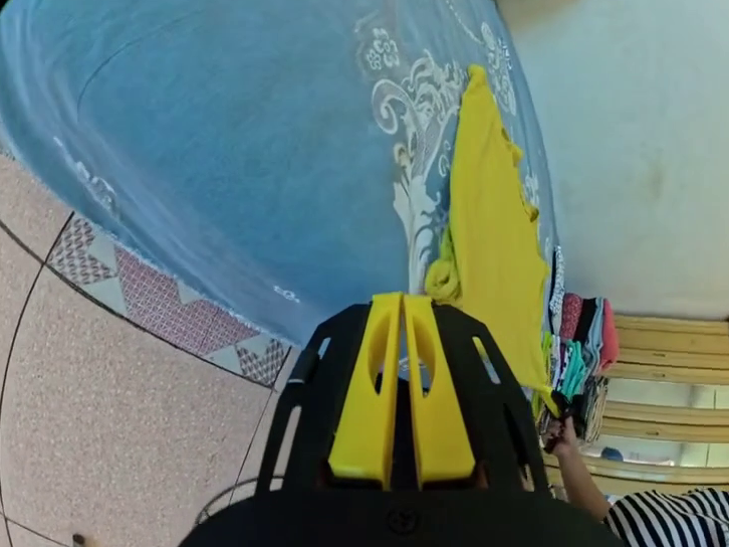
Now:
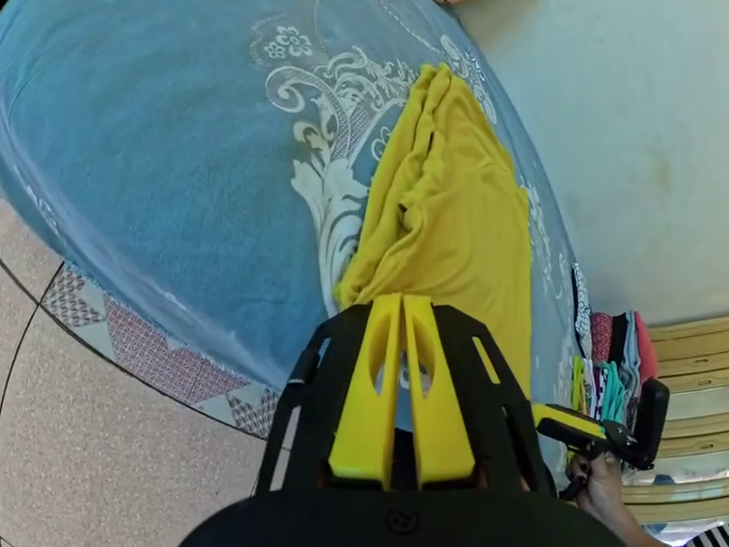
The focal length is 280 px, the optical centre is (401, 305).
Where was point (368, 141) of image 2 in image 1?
[436, 157]
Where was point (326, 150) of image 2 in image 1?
[409, 167]
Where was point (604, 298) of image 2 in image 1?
[578, 280]
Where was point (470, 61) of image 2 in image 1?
[502, 50]
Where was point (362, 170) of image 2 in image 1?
[432, 186]
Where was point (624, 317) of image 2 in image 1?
[593, 301]
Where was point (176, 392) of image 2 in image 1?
[188, 344]
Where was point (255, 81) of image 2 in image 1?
[363, 97]
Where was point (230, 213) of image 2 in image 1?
[358, 234]
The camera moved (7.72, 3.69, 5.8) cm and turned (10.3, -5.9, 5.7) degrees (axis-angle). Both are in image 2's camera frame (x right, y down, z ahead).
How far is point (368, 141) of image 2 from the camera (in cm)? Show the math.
Same point in image 1: (436, 157)
Lens distortion: too large to triangulate
Depth by eye: about 21.3 cm
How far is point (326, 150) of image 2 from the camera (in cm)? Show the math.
Same point in image 1: (409, 167)
Lens distortion: too large to triangulate
Depth by eye: about 18.7 cm
